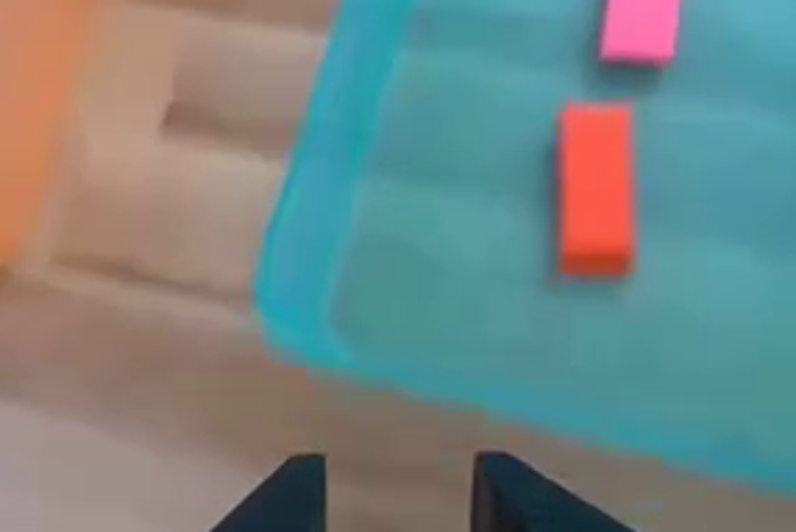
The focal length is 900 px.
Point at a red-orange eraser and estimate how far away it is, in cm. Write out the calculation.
Location: (594, 123)
Endpoints: (595, 104), (595, 274)
Apparent size = 274 - 104 = 170 px
Real size: about 5.0 cm
Distance = focal length * real size / apparent size = 900 * 5.0 / 170 = 26.5 cm
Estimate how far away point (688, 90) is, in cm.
27.2
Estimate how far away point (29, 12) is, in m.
0.296
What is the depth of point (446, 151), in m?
0.276
